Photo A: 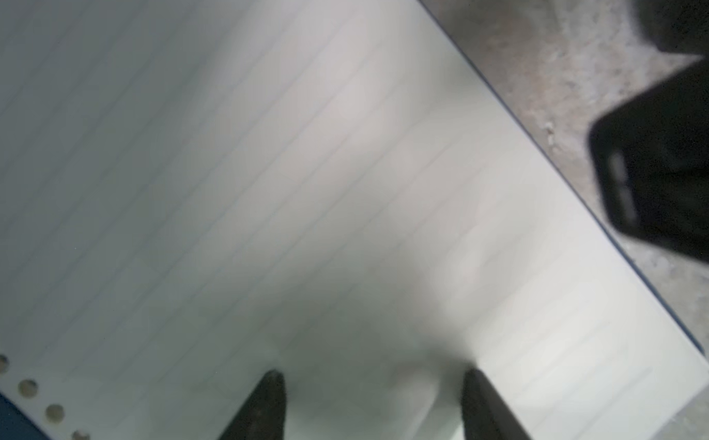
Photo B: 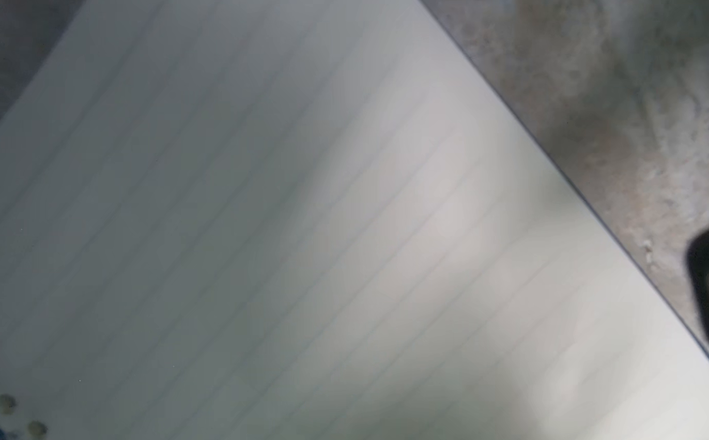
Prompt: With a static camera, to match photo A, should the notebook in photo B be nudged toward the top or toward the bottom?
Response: Toward the top.

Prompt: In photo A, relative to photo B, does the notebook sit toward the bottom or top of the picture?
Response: Top.

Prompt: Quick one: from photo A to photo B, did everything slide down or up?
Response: Down.

